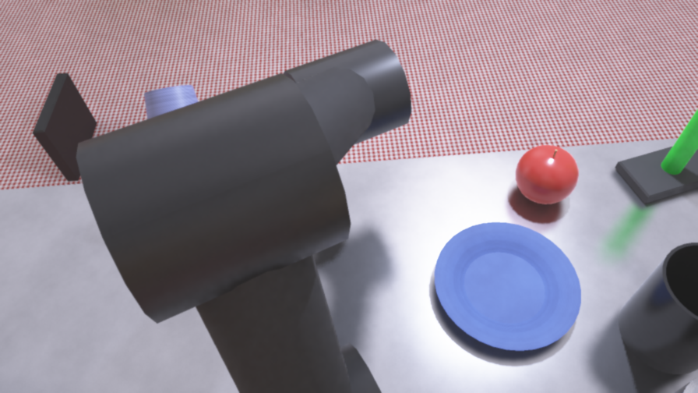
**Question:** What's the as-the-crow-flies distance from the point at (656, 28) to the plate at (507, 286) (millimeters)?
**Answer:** Approximately 1691 millimeters.

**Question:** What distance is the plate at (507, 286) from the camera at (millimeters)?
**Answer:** About 577 millimeters from the camera.

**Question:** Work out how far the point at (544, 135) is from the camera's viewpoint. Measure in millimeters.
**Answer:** It's 1546 millimeters away.

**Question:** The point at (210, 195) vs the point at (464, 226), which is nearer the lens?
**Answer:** The point at (210, 195) is nearer the lens.

